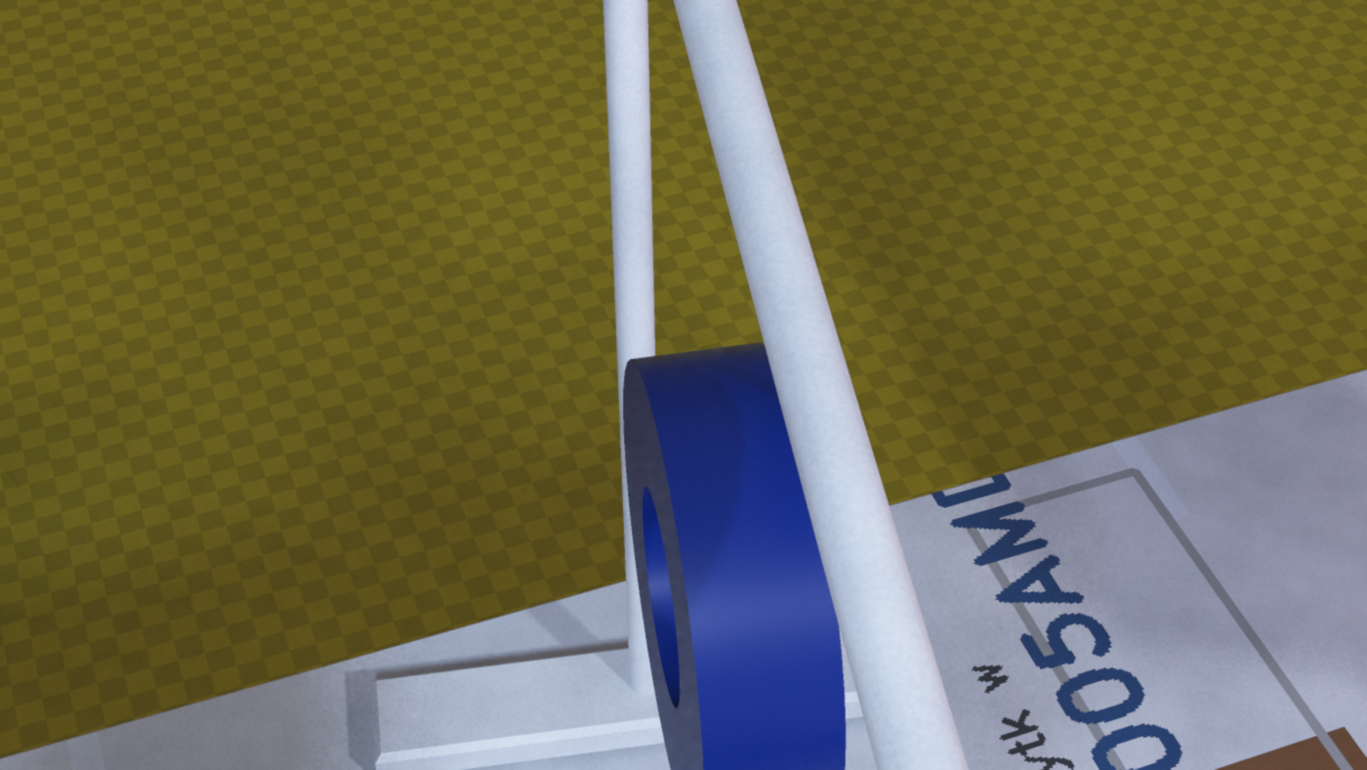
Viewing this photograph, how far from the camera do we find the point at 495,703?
60.9 centimetres

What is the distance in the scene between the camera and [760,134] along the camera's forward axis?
0.959ft

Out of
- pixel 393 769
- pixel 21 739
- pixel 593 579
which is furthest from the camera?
pixel 593 579

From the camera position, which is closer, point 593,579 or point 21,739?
point 21,739

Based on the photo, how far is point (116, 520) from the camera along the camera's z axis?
166.1 centimetres

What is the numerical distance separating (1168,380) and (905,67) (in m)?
0.481

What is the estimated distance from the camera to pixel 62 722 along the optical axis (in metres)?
1.522

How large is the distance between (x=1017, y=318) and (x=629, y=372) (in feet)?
5.080

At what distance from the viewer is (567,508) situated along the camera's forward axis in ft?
5.469

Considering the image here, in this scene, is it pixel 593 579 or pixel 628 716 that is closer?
pixel 628 716

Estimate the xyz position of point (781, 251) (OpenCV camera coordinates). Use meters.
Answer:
(0.013, -0.017, 0.274)

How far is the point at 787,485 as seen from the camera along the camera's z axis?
271mm

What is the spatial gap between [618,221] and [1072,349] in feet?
4.441

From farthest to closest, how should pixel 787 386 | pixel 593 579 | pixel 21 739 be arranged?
1. pixel 593 579
2. pixel 21 739
3. pixel 787 386

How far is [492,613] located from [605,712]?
0.997 metres

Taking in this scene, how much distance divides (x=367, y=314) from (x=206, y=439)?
0.624 feet

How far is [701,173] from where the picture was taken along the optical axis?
1.965 meters

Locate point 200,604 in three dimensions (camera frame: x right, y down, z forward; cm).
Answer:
(-36.8, 16.7, 160.0)

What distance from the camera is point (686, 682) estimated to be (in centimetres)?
27.9

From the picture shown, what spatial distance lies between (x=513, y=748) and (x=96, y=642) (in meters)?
1.053

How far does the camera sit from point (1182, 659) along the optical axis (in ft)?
2.079

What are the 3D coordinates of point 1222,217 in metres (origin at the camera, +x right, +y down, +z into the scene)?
(0.492, -0.153, 1.915)
